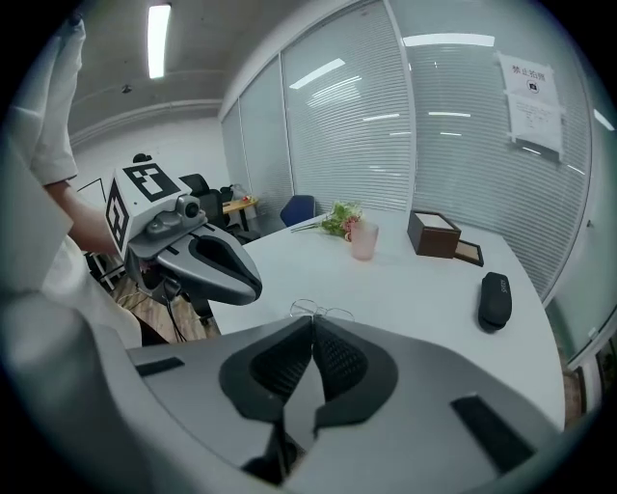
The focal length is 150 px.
Query: What distance separates the spot at pixel (353, 214) from the spot at pixel (317, 184)? I need it in inches.
Result: 32.2
Query: What distance separates the spot at pixel (368, 193) from the spot at pixel (200, 220)? I need it in inches.
Result: 38.6
Query: What distance separates the spot at pixel (244, 256) from the spot at pixel (212, 238)? I need it in inches.
Result: 1.7
Query: Judging by depth only, is the spot at pixel (412, 233) nearer to the viewer than the spot at pixel (368, 193)?
Result: Yes.
